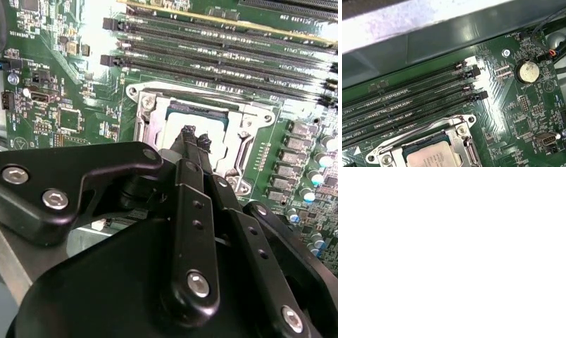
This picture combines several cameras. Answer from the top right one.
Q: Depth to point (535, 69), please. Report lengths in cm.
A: about 22 centimetres
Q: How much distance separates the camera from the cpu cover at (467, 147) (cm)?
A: about 20 centimetres
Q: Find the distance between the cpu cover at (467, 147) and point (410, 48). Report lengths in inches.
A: about 4 inches
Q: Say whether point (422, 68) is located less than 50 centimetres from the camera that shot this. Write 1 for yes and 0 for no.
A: 1
